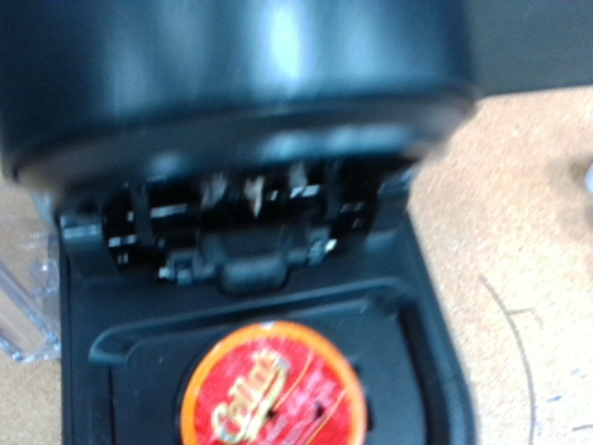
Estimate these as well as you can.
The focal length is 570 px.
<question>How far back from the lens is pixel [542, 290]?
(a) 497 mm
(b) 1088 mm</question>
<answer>(a)</answer>
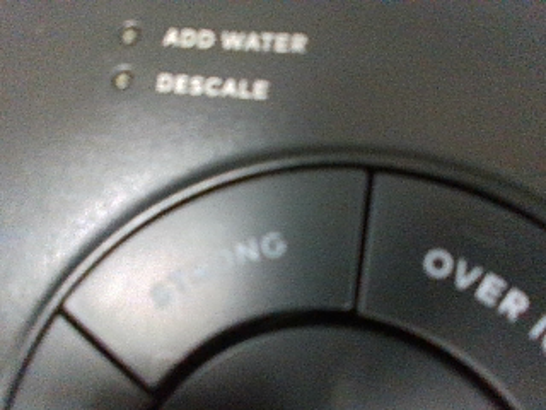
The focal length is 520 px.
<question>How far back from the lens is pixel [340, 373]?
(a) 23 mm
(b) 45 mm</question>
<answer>(b)</answer>
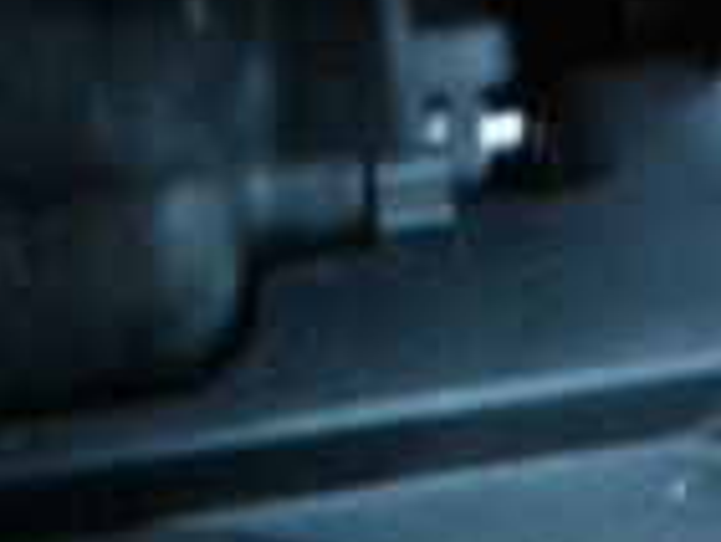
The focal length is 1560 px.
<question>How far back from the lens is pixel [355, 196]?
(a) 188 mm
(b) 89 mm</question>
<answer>(b)</answer>
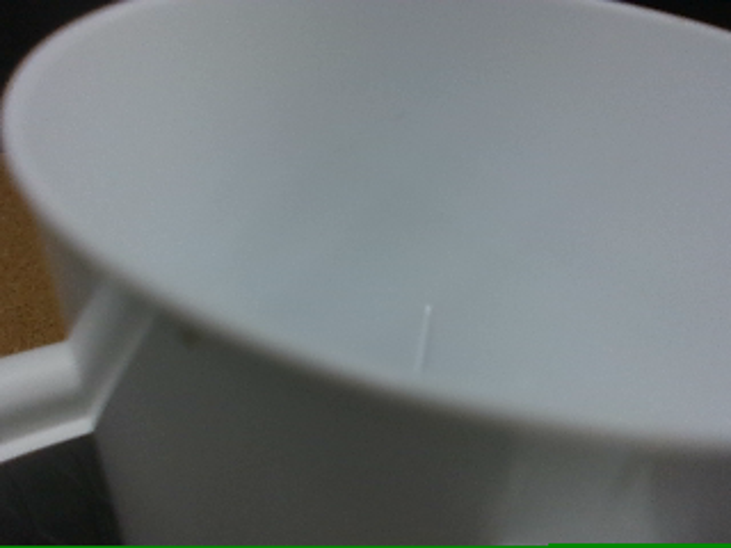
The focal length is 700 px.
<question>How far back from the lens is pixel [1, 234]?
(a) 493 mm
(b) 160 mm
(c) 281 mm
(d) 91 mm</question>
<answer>(a)</answer>
